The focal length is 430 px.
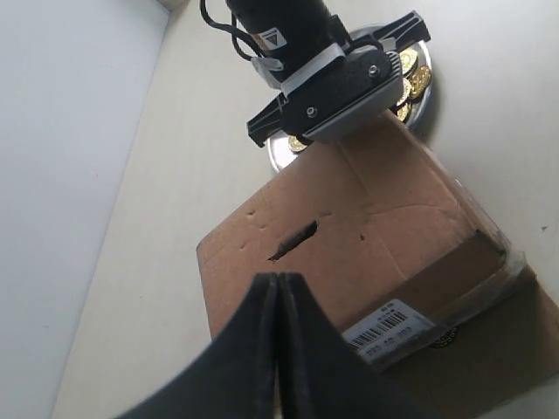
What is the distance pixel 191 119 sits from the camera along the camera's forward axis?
0.68 meters

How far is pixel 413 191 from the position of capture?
0.829 ft

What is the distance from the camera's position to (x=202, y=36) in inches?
30.24

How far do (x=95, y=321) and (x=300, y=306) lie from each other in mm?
613

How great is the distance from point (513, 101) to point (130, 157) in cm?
61.2

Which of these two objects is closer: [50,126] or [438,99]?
[438,99]

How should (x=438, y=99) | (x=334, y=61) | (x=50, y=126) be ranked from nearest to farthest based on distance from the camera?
(x=334, y=61) < (x=438, y=99) < (x=50, y=126)

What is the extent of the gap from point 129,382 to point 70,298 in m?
0.20

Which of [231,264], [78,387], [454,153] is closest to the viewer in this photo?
[231,264]

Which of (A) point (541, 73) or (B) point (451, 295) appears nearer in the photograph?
(B) point (451, 295)

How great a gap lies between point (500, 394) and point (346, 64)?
226 mm

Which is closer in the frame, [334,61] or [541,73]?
[334,61]

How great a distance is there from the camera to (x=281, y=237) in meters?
0.31

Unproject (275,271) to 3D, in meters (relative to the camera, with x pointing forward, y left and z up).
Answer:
(0.299, 0.002, -0.057)

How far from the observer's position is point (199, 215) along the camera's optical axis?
563mm

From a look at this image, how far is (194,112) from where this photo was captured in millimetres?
680

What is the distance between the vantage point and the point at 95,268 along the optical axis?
2.246ft

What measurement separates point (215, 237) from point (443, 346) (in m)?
0.19

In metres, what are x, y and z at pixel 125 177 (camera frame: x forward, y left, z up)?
(0.745, 0.263, 0.021)

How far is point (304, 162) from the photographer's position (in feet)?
1.05

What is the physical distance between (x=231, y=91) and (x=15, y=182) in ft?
1.10

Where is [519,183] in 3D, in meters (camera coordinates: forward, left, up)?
(0.319, -0.177, 0.005)

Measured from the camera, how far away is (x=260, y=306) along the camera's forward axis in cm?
9.4
